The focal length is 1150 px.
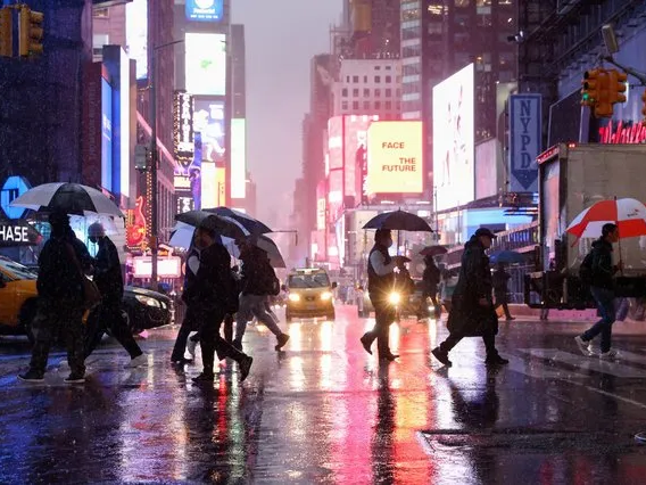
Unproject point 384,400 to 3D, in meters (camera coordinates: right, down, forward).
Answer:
(0.56, 1.42, 10.38)

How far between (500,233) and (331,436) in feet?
164

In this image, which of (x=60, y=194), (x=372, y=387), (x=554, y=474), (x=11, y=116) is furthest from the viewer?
(x=11, y=116)

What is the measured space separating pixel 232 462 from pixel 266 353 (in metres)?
10.0

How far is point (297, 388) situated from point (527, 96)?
49723mm

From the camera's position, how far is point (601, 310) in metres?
15.0

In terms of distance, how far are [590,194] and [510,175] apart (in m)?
43.5

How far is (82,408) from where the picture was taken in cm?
996

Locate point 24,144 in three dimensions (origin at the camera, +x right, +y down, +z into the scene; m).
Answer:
(-14.05, -4.63, 53.96)

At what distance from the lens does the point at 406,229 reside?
1707cm

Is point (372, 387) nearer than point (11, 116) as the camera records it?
Yes

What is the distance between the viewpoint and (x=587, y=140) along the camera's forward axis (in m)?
48.2

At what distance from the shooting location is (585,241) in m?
20.9

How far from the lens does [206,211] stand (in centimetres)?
1883

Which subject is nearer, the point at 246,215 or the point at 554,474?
the point at 554,474

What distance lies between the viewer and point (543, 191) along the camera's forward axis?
22.5m

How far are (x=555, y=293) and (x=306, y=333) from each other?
620 centimetres

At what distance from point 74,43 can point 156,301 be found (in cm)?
3648

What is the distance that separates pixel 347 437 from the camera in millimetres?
8017

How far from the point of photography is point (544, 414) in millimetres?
9244

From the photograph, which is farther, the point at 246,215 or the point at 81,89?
the point at 81,89

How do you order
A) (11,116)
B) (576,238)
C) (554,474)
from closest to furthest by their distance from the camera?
(554,474) → (576,238) → (11,116)

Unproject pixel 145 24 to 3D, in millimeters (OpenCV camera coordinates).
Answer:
(-12245, -14983, 78934)
